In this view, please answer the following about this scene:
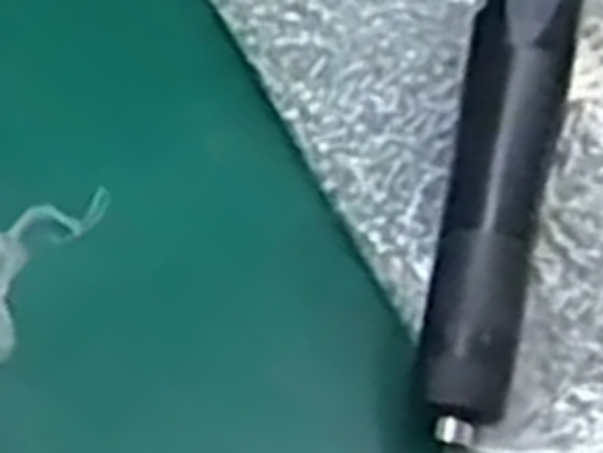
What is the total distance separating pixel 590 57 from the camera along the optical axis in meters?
0.57

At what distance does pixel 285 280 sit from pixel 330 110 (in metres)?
0.07

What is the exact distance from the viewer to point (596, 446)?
525 mm

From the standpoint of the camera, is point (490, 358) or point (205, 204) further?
point (205, 204)

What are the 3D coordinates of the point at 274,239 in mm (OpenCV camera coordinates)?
(-11, 5, 564)

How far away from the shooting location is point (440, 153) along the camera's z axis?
562 millimetres

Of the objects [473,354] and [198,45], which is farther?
[198,45]

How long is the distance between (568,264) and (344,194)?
8.9cm

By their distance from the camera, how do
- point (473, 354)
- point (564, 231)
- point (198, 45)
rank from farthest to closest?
point (198, 45) > point (564, 231) > point (473, 354)

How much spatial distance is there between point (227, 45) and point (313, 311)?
0.12 metres

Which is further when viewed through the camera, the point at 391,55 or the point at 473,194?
the point at 391,55

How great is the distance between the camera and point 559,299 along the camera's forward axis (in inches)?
21.26

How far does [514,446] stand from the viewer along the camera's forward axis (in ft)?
1.70

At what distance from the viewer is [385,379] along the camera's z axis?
539 millimetres

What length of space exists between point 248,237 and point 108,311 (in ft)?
0.21

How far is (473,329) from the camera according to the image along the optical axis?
0.50 meters

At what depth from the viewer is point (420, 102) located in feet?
1.88

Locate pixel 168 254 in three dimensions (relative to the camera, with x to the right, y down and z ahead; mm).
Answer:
(-51, 11, 558)

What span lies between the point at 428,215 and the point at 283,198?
6.0 centimetres

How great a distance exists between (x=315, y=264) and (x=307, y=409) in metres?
0.06

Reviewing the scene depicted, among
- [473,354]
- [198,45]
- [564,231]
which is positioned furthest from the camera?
[198,45]

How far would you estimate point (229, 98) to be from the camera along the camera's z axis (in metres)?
0.60

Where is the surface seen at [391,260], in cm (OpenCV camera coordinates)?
(3.4, 1.3, 55.2)
